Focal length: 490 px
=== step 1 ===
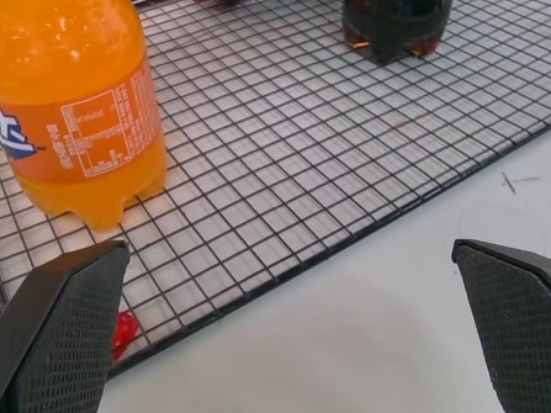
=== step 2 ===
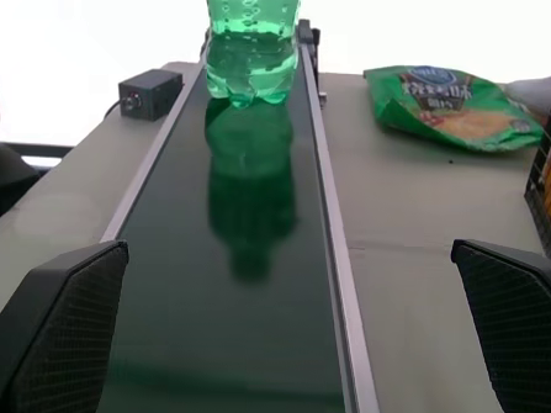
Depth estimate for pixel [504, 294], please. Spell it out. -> Nine centimetres.
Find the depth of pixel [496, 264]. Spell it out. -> Nine centimetres.
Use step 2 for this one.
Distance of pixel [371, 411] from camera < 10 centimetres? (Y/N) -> N.
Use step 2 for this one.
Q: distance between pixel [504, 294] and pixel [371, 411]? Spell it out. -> Six centimetres.
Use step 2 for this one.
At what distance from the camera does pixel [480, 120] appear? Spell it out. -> Forty-seven centimetres.
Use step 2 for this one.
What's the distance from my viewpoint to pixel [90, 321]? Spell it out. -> Eight centimetres.
